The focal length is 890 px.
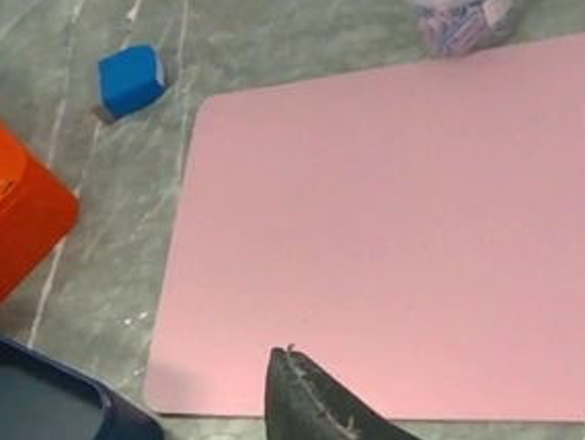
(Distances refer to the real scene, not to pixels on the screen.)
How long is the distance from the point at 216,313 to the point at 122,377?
67 mm

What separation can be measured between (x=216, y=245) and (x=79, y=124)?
0.564 ft

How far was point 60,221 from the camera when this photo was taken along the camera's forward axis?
0.573m

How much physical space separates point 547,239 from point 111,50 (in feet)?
1.160

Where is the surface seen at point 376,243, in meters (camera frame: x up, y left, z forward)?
(-0.013, -0.043, 0.494)

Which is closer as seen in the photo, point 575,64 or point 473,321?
point 473,321

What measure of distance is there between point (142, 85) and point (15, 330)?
0.185m

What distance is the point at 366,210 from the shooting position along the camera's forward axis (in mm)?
506

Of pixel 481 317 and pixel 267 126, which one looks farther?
pixel 267 126

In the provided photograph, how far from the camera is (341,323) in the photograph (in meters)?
0.476

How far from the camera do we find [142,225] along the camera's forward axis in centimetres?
56.1

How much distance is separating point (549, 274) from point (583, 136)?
0.079 meters

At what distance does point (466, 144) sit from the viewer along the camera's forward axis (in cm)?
50.6

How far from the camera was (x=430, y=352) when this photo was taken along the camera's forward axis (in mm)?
452

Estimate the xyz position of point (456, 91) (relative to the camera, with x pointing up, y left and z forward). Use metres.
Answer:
(0.071, -0.089, 0.525)

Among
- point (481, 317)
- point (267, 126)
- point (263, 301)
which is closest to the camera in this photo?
point (481, 317)

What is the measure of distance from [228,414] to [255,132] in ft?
0.602

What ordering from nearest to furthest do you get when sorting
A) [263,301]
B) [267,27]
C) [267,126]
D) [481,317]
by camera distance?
[481,317] < [263,301] < [267,126] < [267,27]

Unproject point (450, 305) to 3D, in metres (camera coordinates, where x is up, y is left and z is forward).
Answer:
(-0.043, -0.076, 0.460)

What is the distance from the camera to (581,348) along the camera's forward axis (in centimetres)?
42.8

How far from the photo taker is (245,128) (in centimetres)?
57.0

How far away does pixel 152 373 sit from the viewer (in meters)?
0.499
